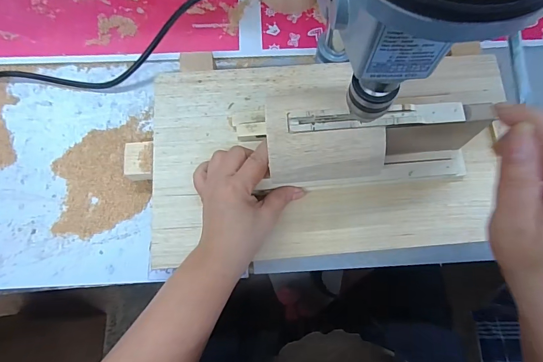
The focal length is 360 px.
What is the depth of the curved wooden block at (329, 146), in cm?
30.4
